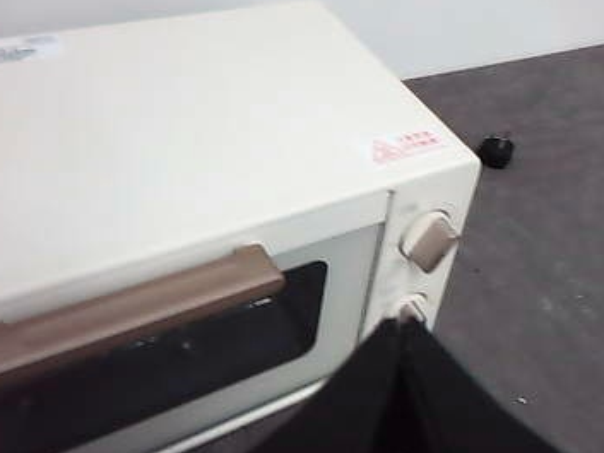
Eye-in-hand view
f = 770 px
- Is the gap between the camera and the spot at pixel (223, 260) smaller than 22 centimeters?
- No.
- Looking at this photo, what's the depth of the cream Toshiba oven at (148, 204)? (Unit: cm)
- 39.7 centimeters.
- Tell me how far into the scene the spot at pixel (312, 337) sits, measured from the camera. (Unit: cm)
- 49.4 centimeters.
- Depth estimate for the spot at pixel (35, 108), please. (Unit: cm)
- 44.8 centimeters.
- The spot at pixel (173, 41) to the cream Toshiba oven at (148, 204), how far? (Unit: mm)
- 160 millimeters.
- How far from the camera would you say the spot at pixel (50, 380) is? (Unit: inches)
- 16.0 inches.
